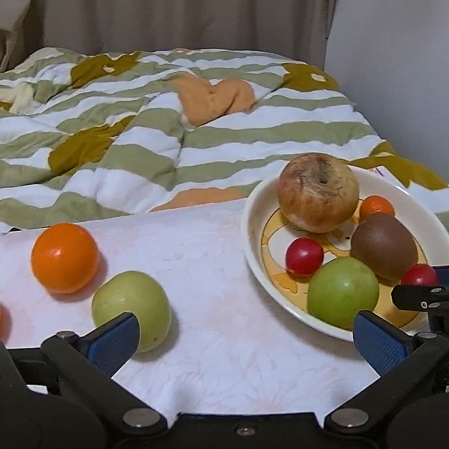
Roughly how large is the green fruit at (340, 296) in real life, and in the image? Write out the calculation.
Physical size ~ 4.9 cm
Endpoints: (327, 322), (360, 261)
Apparent size = sqrt((360 - 327)**2 + (322 - 261)**2) = 69 px
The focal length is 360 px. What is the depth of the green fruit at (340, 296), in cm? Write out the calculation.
Distance from the camera = focal length * physical size / apparent size = 360 * 4.9 / 69 = 25.6 cm
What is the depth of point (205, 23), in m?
1.18
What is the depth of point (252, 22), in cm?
124.0
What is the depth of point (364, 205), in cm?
32.4
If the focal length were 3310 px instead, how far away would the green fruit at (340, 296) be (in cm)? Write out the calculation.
Distance from the camera = focal length * physical size / apparent size = 3310 * 4.9 / 69 = 235.1 cm
